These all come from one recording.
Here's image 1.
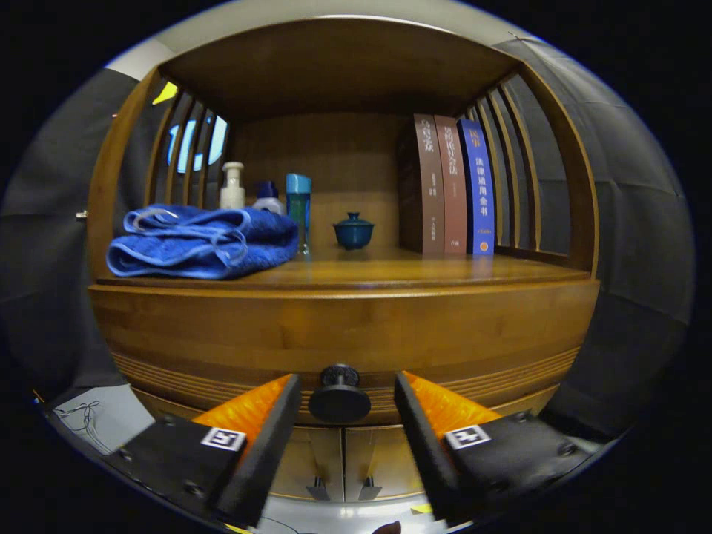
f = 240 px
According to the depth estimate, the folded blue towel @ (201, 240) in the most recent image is 167 mm from the camera.
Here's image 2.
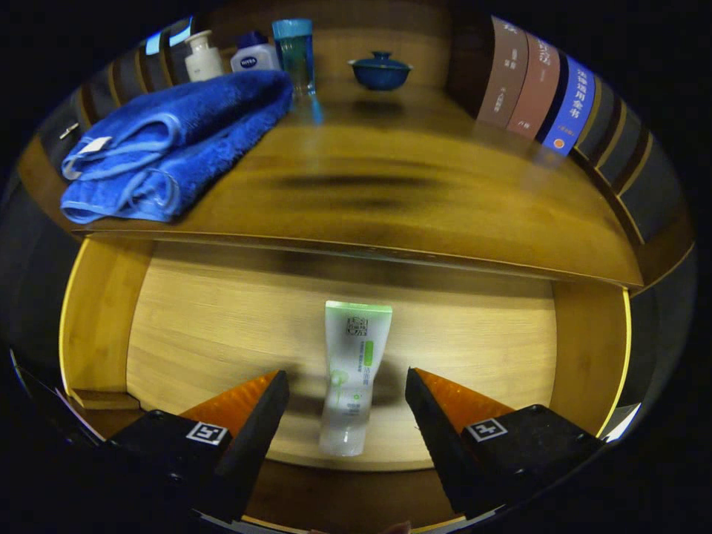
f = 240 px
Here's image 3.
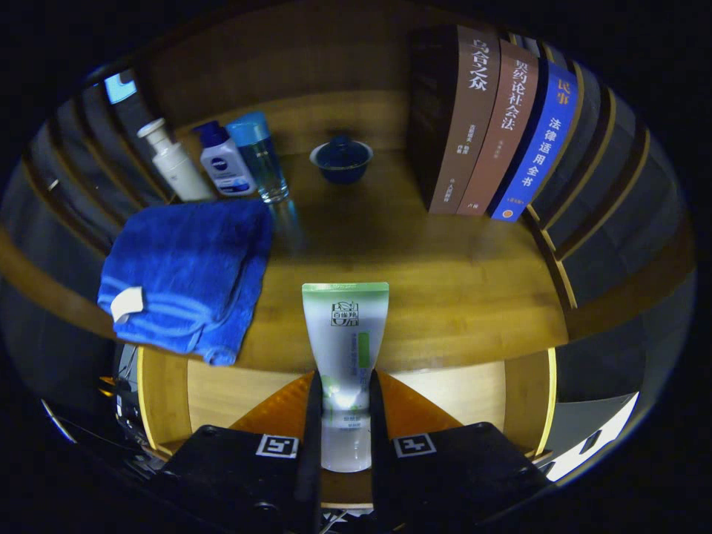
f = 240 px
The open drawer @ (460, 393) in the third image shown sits 255 mm from the camera.
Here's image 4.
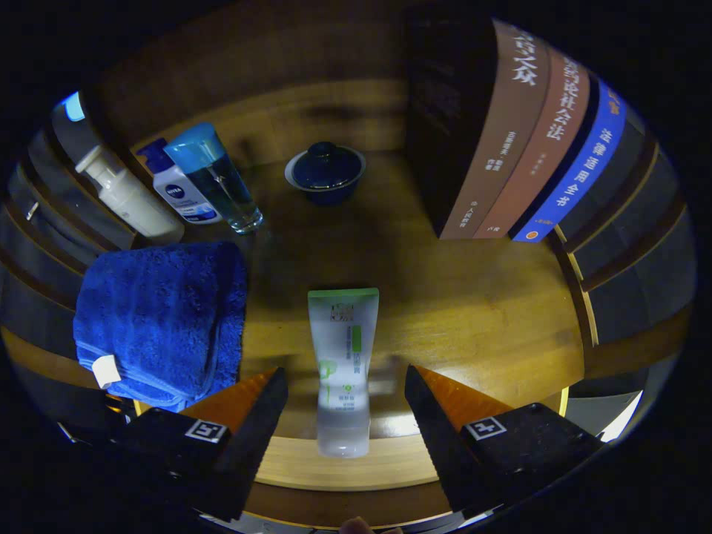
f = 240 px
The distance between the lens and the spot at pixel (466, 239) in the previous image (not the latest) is 249 mm.
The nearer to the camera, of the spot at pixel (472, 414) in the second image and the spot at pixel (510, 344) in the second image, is the spot at pixel (472, 414) in the second image.
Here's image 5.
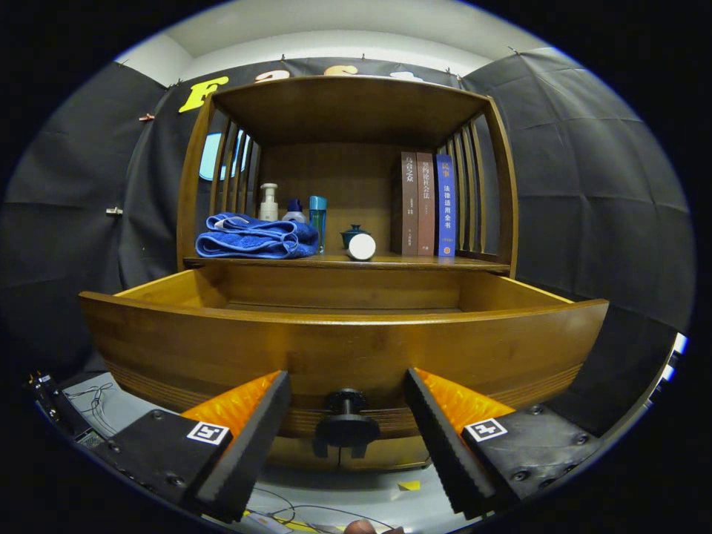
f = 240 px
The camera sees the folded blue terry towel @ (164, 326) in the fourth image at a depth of 124 mm.
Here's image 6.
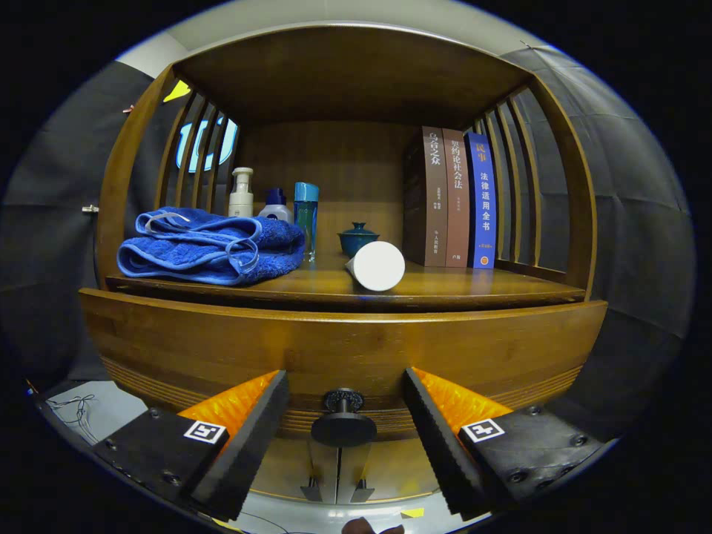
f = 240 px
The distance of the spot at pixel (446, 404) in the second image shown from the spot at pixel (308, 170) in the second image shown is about 158 mm.
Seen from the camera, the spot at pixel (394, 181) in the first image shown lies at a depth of 477 mm.
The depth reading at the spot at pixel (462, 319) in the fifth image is 138 mm.
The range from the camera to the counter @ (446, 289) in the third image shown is 220 mm.
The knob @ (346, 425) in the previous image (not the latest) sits 100 mm from the camera.
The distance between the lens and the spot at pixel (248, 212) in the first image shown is 191 mm.
